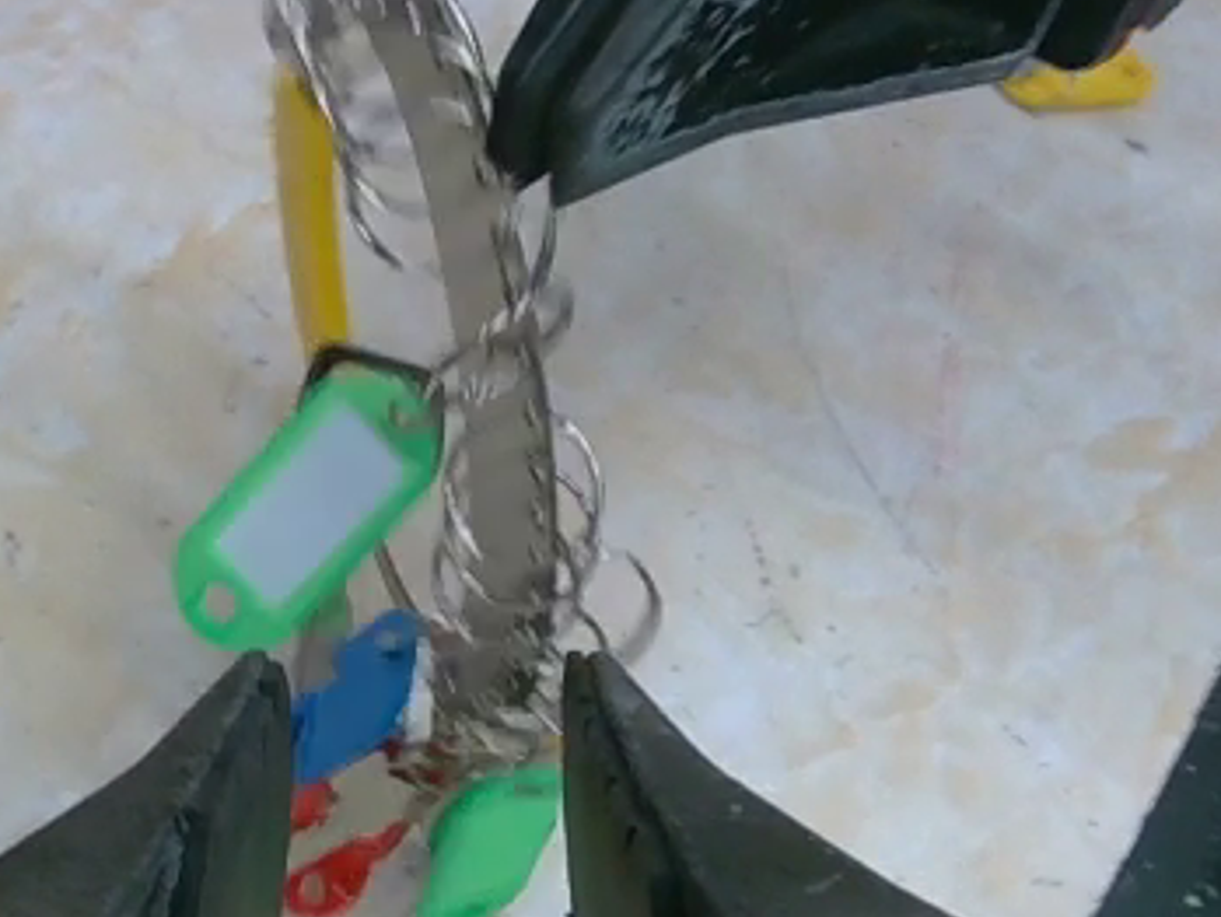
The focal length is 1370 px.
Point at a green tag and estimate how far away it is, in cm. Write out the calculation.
Position in the image: (351, 460)
Endpoints: (200, 634), (417, 387)
Apparent size = √((417 − 200)² + (634 − 387)²) = 329 px
Actual size ≈ 4.8 cm
Depth = focal length × actual size / apparent size = 1370 × 4.8 / 329 = 20.0 cm
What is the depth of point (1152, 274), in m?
0.374
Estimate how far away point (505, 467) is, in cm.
17.7
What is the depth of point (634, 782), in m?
0.105
